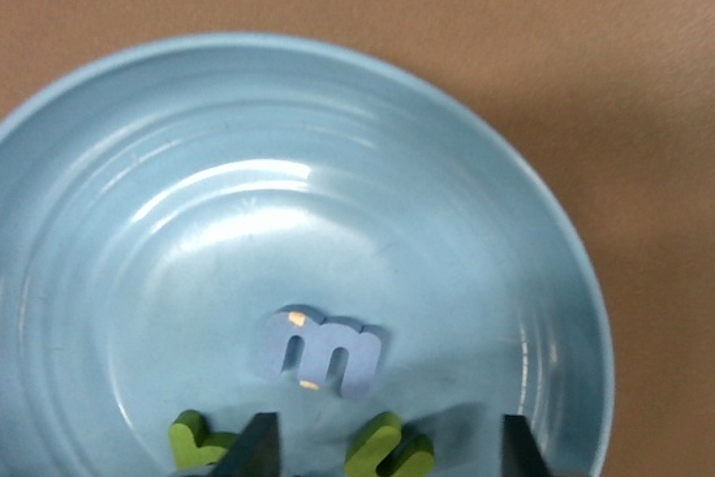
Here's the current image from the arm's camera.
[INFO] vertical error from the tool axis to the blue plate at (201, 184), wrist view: Up: 3 inches
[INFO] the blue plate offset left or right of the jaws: Left: 2 inches
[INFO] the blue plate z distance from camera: 6 inches
